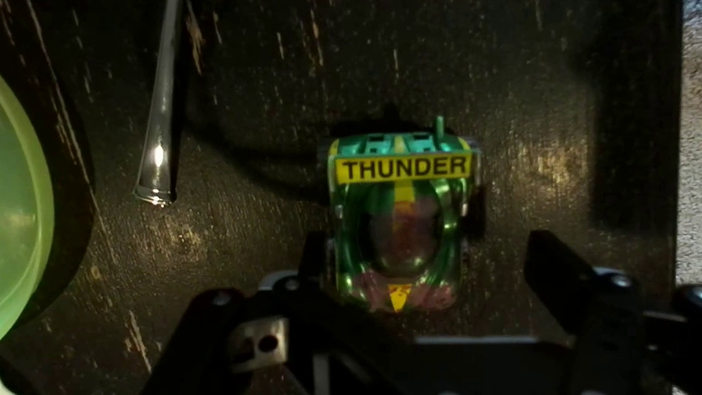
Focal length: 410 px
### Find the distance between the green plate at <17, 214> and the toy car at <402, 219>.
approx. 18 cm

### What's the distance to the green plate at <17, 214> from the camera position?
approx. 19 cm

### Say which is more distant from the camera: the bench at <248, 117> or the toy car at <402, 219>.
the bench

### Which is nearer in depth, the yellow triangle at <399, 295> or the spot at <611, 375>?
the spot at <611, 375>

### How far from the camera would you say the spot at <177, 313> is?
approx. 21 cm

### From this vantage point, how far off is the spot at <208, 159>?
approx. 19 cm

